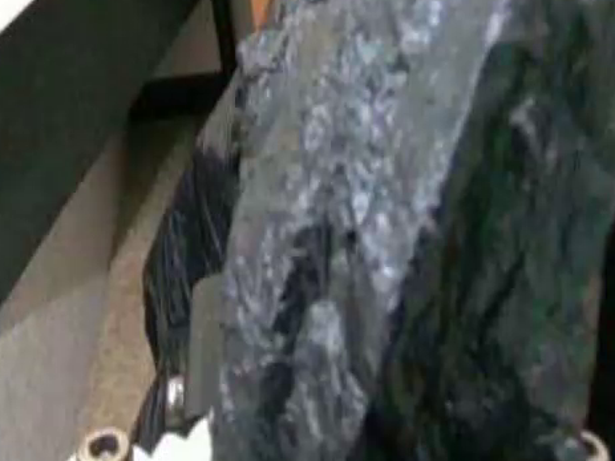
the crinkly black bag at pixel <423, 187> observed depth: 62 millimetres
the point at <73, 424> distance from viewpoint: 523 millimetres
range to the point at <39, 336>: 448 millimetres
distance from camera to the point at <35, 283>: 445 millimetres
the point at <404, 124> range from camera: 65 millimetres
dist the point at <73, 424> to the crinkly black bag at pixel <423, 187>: 520 millimetres
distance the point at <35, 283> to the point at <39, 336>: 29 millimetres
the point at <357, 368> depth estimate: 65 millimetres
